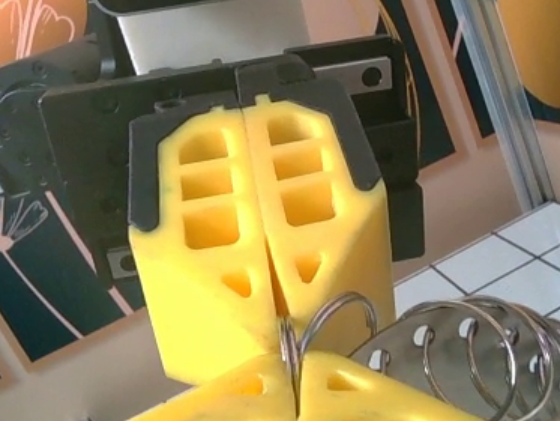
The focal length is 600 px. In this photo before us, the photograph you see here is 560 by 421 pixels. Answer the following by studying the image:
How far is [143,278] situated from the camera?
114 mm

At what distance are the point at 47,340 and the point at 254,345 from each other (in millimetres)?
782

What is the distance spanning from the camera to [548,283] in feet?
2.224

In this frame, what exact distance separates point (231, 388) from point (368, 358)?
0.043m

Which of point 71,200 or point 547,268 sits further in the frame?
point 547,268

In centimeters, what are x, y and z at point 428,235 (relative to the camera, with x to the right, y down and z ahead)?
(22.0, 3.6, 88.0)

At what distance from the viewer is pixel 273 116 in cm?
13.3

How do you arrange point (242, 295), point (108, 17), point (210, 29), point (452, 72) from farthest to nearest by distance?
point (452, 72), point (108, 17), point (210, 29), point (242, 295)

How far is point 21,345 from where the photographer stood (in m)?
0.798

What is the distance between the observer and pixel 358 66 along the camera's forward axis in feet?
0.553

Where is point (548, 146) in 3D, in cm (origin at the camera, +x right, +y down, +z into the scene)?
(37.9, -9.0, 82.5)

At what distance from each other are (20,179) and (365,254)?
0.202m

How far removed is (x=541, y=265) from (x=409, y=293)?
166 mm

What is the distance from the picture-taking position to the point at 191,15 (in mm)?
156

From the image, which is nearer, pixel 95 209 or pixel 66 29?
pixel 95 209

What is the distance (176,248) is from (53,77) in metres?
0.169

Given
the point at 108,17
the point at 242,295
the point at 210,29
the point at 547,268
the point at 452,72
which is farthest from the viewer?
the point at 452,72

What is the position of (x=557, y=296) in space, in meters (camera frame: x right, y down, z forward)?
(0.304, 0.094, 0.651)

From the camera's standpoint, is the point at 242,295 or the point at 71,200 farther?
the point at 71,200

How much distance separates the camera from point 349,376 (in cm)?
8.3

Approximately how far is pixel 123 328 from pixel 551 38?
0.666 metres

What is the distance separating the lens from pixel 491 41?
2.616 ft

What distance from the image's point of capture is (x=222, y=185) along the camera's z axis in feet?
0.407
